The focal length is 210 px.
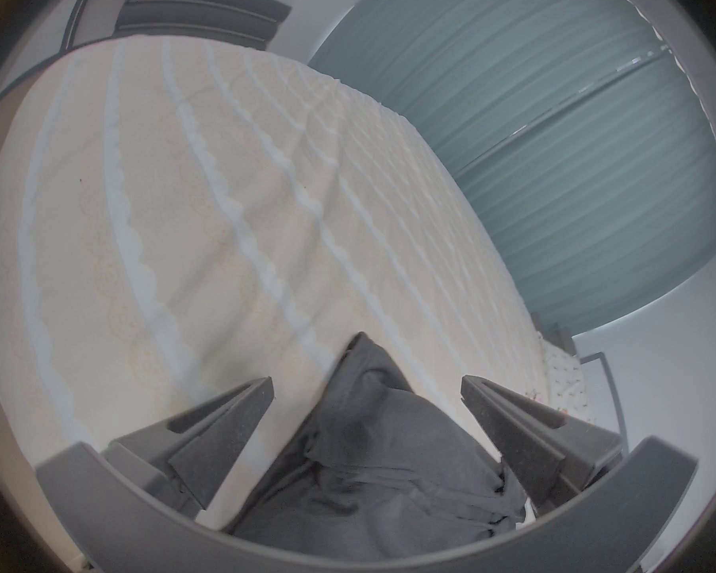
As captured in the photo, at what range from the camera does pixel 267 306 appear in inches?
5.29

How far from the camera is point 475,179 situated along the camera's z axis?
1195mm

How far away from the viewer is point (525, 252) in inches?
49.16

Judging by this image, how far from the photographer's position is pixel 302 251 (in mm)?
169

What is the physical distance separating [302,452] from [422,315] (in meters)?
0.199

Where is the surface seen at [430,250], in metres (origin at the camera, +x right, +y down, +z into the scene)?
(0.127, -0.063, 0.346)

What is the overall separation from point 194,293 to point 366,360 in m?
0.131

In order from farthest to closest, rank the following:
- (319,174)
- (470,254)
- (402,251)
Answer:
(470,254) > (402,251) > (319,174)

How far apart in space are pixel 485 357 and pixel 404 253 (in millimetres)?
266

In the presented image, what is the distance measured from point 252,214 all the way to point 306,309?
0.087m

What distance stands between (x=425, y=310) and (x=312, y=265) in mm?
165

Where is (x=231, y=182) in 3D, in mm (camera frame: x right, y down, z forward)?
(-107, -86, 145)

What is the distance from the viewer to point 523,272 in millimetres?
1327

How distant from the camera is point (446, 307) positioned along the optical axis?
30.7 centimetres

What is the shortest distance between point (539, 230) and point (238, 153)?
5.635 feet

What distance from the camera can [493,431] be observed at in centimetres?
6.1

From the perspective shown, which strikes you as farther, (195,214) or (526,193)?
(526,193)

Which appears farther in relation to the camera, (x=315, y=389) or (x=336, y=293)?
(x=336, y=293)

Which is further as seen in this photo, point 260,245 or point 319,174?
point 319,174

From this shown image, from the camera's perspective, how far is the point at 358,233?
230mm

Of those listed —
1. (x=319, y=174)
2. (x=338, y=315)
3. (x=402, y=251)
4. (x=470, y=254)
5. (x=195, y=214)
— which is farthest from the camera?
(x=470, y=254)

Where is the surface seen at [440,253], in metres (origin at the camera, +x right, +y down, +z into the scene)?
(0.159, -0.063, 0.376)

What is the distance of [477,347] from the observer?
1.097ft
